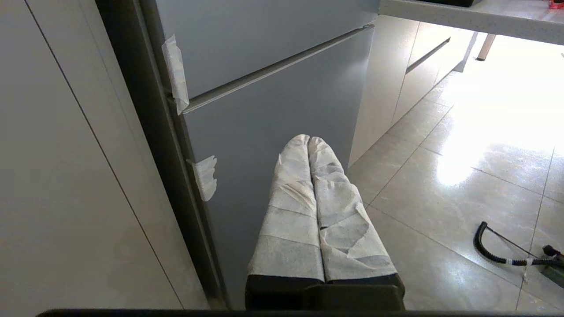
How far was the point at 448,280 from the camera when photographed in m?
0.999

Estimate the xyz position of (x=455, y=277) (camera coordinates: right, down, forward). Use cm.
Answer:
(61.6, 40.8, 100.9)

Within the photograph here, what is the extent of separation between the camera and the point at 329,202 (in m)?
0.094

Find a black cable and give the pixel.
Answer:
[480,244]

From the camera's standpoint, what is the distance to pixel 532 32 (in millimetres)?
575

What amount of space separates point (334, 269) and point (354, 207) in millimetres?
24

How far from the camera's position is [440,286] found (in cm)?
97.7

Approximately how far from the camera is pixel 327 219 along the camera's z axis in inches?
3.50

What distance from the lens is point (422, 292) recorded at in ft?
3.143

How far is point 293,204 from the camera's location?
0.301 feet

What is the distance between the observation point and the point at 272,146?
2.146ft

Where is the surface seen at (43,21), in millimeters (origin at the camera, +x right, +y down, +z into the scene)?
(-294, -174, 349)
